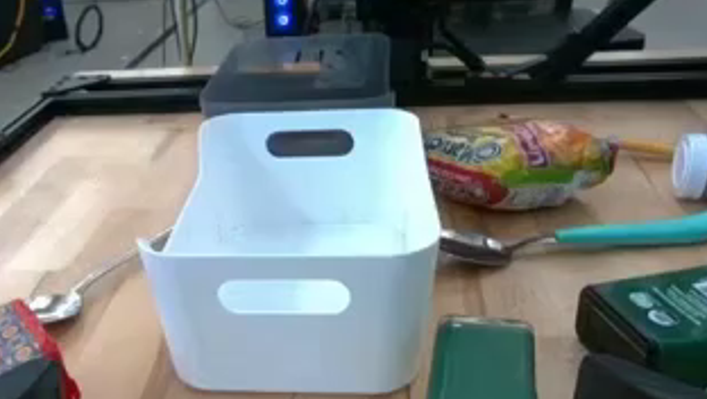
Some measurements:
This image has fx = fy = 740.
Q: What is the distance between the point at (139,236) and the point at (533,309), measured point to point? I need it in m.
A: About 0.268 m apart.
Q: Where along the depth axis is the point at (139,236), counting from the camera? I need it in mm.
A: 507 mm or so.
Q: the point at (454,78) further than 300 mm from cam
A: Yep
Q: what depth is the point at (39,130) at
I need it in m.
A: Estimated at 0.721 m.
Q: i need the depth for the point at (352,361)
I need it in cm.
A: That's 33.8 cm.
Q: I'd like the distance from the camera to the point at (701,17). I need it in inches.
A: Roughly 147.4 in.
